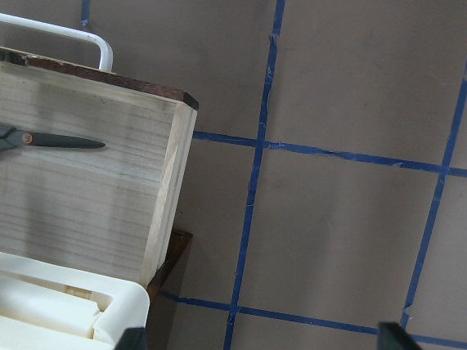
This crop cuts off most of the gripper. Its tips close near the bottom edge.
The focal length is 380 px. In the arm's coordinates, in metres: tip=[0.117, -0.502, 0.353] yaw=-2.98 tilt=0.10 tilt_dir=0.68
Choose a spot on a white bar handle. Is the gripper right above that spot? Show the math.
White bar handle: pixel (106, 52)
Spot straight below the gripper: (264, 201)
Offset right in the image ≈ -0.142 m
Offset up in the image ≈ 0.163 m
Image right, in the arm's axes = (cos(yaw), sin(yaw)) = (cos(-2.98), sin(-2.98)) = (-0.987, -0.161)
Image up, in the arm's axes = (-sin(yaw), cos(yaw)) = (0.161, -0.987)
Move = offset right · image right + offset up · image up = -0.142 · (-0.987, -0.161) + 0.163 · (0.161, -0.987) = (0.166, -0.138) m
New position = tip + move = (0.117, -0.502) + (0.166, -0.138) = (0.283, -0.640) m
Distance to move = √(0.166² + (-0.138)²) = 0.216 m
Lined up (within 0.02 m)? 0.216 ≥ 0.02, so no
